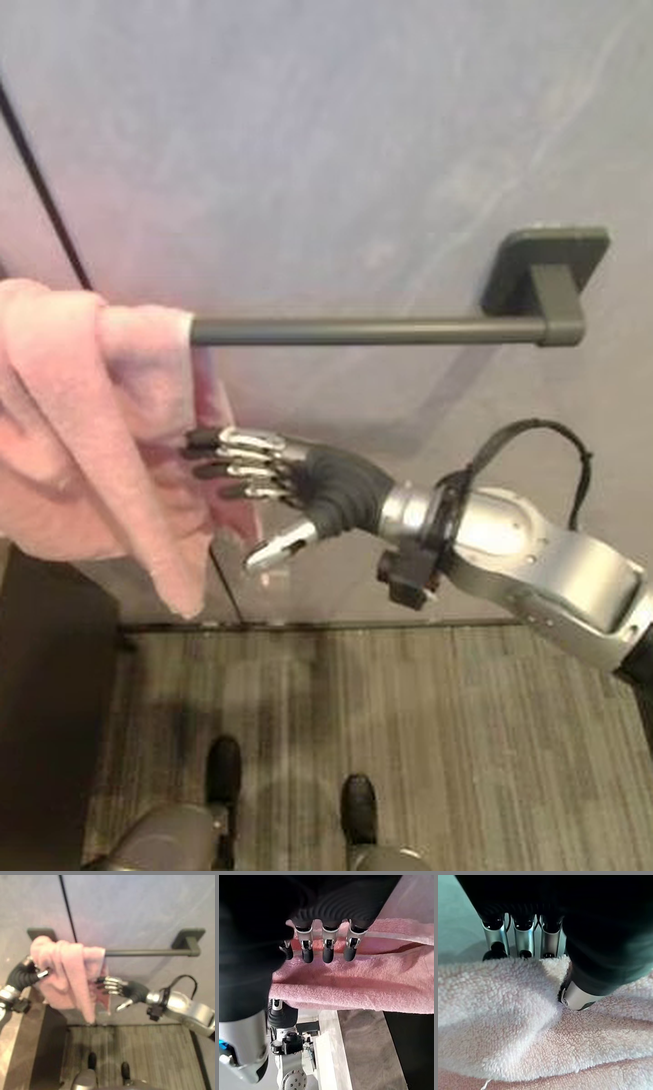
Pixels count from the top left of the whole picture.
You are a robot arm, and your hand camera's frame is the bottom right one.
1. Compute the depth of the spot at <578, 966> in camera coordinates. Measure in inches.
Approximately 2.7in.
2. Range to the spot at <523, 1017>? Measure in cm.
The camera is 8.7cm from the spot at <523, 1017>.
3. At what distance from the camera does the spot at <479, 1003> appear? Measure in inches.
Depth: 3.4in.
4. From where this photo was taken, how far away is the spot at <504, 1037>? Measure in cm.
Roughly 8.5cm from the viewpoint.
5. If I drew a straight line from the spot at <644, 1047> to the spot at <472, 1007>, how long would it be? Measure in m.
About 0.114m, straight-line.
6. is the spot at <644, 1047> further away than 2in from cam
yes
